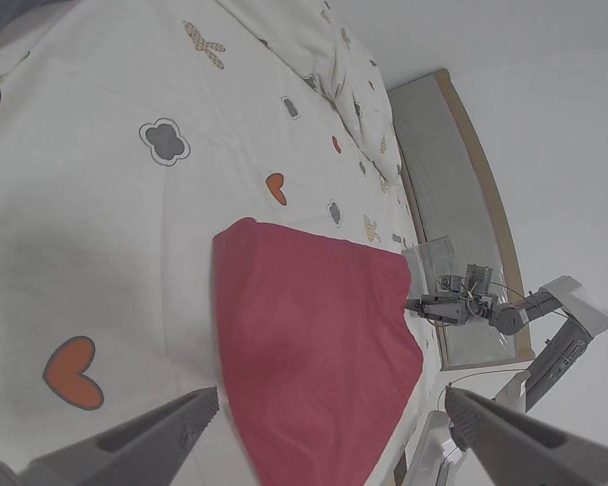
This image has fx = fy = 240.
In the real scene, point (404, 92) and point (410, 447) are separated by 1534 millimeters, point to point.
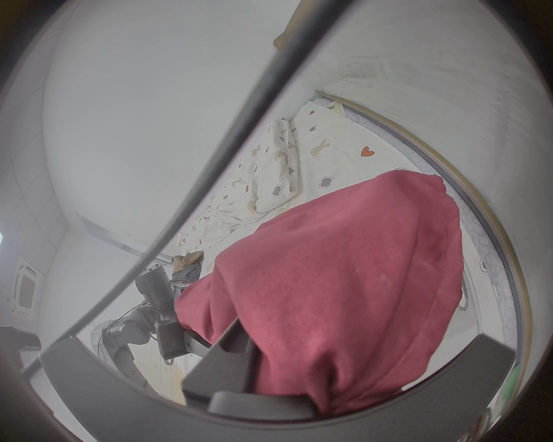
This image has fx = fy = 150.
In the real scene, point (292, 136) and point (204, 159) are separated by 713 millimeters, point to point.
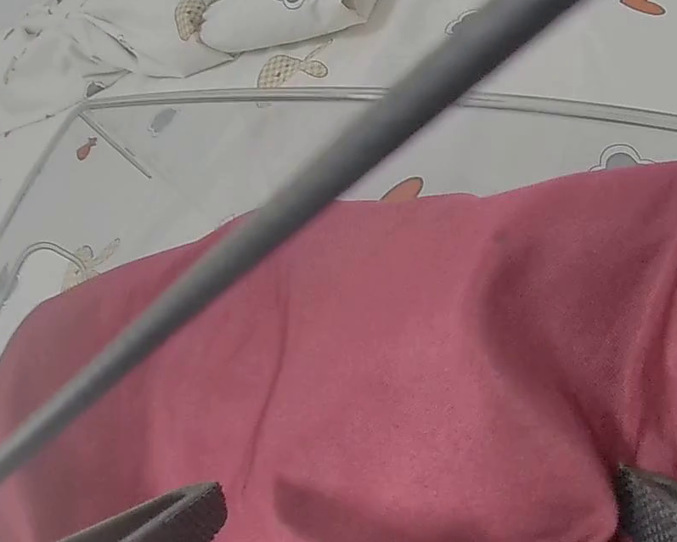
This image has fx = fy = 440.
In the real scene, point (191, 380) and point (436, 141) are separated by 220 millimeters, point to point.
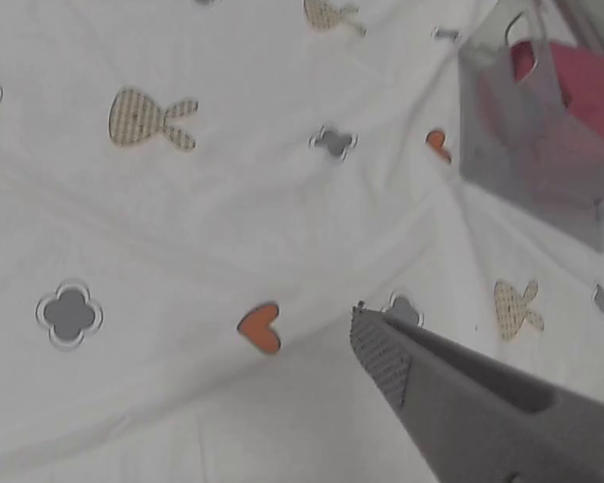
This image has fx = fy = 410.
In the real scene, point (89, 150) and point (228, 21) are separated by 216 millimeters, point to point.
